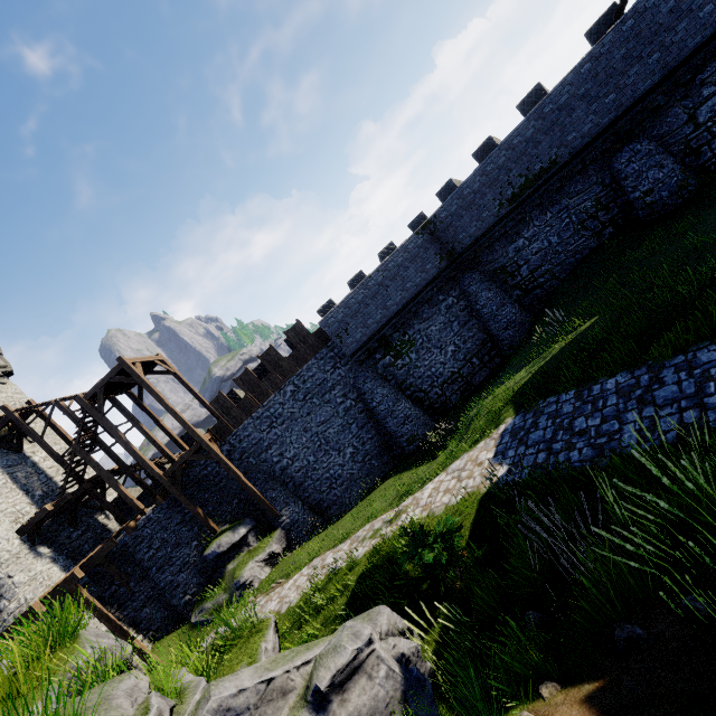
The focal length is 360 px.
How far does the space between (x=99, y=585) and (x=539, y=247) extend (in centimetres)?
2895

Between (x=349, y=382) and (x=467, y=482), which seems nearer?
(x=467, y=482)

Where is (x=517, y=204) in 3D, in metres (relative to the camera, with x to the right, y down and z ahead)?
(7.69, -7.42, 17.27)

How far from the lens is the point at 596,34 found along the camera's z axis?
52.7 feet

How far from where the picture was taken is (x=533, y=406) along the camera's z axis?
393 inches

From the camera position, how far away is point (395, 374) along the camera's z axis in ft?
68.4

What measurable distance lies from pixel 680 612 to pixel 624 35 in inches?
723

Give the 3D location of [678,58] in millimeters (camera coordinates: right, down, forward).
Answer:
(11289, -10541, 12609)

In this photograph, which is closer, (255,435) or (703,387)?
(703,387)

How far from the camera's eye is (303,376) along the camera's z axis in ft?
67.6

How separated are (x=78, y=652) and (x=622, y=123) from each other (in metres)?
21.9

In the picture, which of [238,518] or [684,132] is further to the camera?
[238,518]

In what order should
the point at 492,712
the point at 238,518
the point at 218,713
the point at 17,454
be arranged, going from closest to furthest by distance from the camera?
1. the point at 492,712
2. the point at 218,713
3. the point at 238,518
4. the point at 17,454

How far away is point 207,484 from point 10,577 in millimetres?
9091

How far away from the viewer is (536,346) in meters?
15.2

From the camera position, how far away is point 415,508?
10367mm

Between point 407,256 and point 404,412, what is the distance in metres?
8.65

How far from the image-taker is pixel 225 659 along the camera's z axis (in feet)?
20.0

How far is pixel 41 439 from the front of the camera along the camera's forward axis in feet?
68.4

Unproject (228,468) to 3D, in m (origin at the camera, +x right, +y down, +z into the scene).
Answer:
(-7.00, 5.97, 19.41)

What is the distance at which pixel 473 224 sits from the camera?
18.7 metres

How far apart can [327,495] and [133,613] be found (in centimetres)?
1148

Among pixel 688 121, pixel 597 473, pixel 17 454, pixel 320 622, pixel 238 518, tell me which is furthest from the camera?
pixel 17 454
